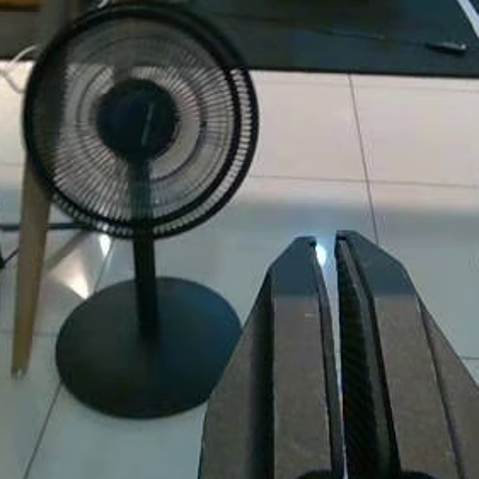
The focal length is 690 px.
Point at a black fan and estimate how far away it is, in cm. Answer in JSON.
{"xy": [138, 103], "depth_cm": 88.1}
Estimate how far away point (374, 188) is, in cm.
154.2
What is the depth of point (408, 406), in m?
0.071
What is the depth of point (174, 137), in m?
0.886
